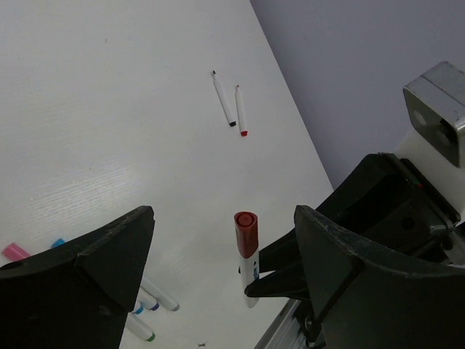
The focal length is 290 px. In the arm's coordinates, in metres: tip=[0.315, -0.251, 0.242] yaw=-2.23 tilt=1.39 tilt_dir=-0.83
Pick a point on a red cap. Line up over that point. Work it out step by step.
Red cap: pixel (245, 221)
Going straight down, the gripper lands at: (86, 260)
Error right in the image ≈ 0.008 m
Error up in the image ≈ -0.007 m, ignoring height (the point only appears above the landing spot because of the viewpoint)
Image right, in the arm's axes = (cos(yaw), sin(yaw)) = (cos(-2.23), sin(-2.23)) = (-0.612, -0.790)
Image up, in the arm's axes = (-sin(yaw), cos(yaw)) = (0.790, -0.612)
Move = error right × image right + error up × image up = 0.008 × (-0.612, -0.790) + (-0.007) × (0.790, -0.612) = (-0.010, -0.002) m
Goal = tip + move = (0.315, -0.251) + (-0.010, -0.002) = (0.305, -0.253) m
Length of the move = √((-0.010)² + (-0.002)²) = 0.010 m
Lined up already (within 0.02 m)? 0.010 < 0.02, so yes
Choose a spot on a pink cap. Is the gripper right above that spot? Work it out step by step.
Pink cap: pixel (13, 252)
Going straight down, the gripper lands at: (86, 260)
Error right in the image ≈ -0.066 m
Error up in the image ≈ 0.000 m
Image right, in the arm's axes = (cos(yaw), sin(yaw)) = (cos(-2.23), sin(-2.23)) = (-0.612, -0.790)
Image up, in the arm's axes = (-sin(yaw), cos(yaw)) = (0.790, -0.612)
Move = error right × image right + error up × image up = -0.066 × (-0.612, -0.790) + 0.000 × (0.790, -0.612) = (0.040, 0.052) m
Goal = tip + move = (0.315, -0.251) + (0.040, 0.052) = (0.355, -0.199) m
Length of the move = √(0.040² + 0.052²) = 0.066 m
Lined up (within 0.02 m)? 0.066 ≥ 0.02, so no
